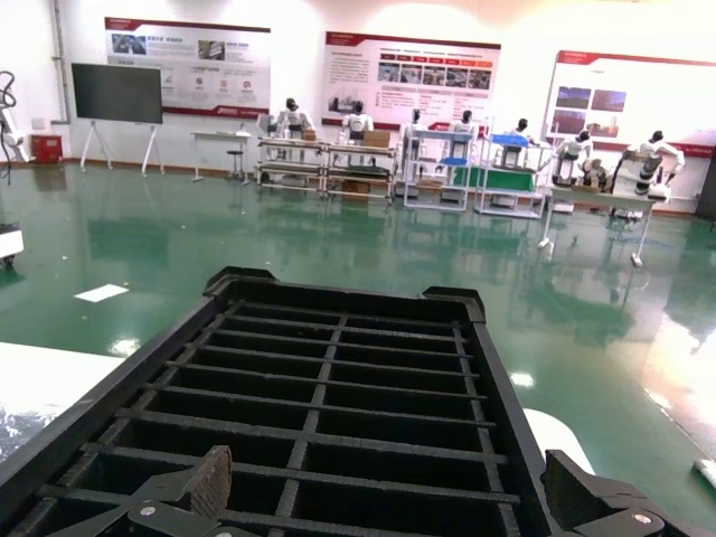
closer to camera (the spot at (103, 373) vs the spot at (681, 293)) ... the spot at (103, 373)
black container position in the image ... (337, 358)
